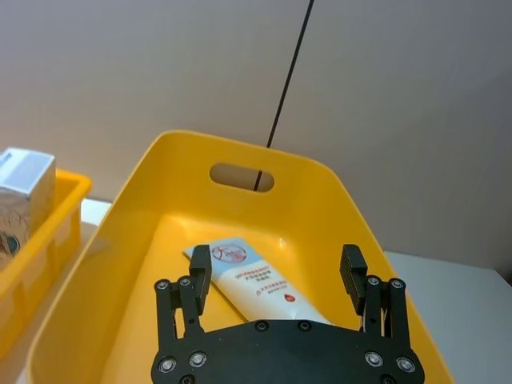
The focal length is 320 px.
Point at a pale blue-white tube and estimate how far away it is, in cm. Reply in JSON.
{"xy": [256, 284], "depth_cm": 29.8}
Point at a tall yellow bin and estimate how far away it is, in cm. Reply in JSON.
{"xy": [144, 208], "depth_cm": 30.7}
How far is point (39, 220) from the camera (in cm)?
25.3
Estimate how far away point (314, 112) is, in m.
0.358
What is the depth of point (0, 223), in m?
0.228
